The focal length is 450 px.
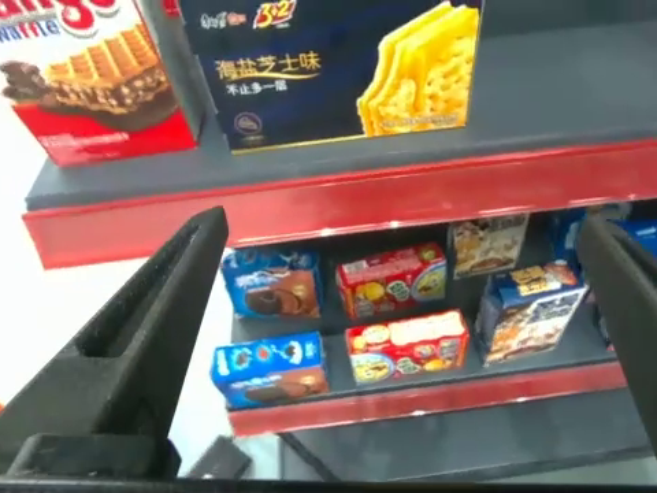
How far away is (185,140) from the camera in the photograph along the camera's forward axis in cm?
30.9

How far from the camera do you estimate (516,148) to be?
290 mm

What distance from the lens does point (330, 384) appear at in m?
0.632

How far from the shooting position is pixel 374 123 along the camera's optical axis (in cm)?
29.4

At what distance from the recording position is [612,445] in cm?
85.3

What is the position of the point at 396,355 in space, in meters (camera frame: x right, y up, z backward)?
(0.088, -0.141, -0.586)

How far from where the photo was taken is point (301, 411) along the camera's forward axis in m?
0.633

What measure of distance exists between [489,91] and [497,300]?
0.267 m

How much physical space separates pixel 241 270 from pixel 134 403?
22.69 inches

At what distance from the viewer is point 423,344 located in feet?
1.887

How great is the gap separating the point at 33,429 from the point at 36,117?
27.6 centimetres

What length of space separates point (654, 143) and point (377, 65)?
19.2 centimetres

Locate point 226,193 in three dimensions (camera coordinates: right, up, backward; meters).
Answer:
(-0.063, 0.033, -0.292)

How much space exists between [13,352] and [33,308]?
0.468 feet

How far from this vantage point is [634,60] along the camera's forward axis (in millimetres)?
338

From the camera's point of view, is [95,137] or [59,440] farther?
[95,137]

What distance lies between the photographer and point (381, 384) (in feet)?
2.029

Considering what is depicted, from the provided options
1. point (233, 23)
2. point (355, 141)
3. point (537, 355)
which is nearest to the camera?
point (233, 23)

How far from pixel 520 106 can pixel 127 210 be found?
0.272m

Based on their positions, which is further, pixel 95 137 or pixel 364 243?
pixel 364 243

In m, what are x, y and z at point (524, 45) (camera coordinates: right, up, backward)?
(0.160, 0.164, -0.363)

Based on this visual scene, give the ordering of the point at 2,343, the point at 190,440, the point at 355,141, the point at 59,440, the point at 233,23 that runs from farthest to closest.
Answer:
the point at 2,343 → the point at 190,440 → the point at 355,141 → the point at 233,23 → the point at 59,440

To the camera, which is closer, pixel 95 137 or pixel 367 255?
pixel 95 137
